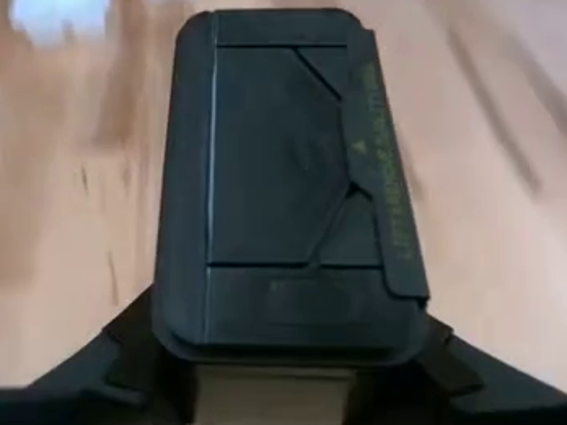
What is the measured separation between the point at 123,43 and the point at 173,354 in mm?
319

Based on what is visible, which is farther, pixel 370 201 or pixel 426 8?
pixel 426 8

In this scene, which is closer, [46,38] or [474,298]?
[474,298]

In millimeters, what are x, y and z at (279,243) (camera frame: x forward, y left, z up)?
(69, 1, -4)

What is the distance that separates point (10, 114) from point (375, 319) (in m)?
0.291

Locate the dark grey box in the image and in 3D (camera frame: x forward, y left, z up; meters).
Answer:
(297,181), at (0.075, -0.002, 0.004)

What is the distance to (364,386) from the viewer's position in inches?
2.77

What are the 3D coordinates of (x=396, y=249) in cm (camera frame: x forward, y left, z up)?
(7.2, -1.4, -0.5)

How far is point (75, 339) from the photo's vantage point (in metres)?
0.198

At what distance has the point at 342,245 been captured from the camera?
7.1cm

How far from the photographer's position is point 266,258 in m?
0.068

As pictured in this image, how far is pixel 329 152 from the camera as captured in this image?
7.8 cm

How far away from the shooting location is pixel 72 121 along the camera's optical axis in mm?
285

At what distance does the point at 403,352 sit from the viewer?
6.5cm

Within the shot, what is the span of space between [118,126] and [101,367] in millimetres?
241

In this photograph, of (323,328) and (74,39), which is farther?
(74,39)

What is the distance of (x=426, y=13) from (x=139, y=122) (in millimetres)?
198

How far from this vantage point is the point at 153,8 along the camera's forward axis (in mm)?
367
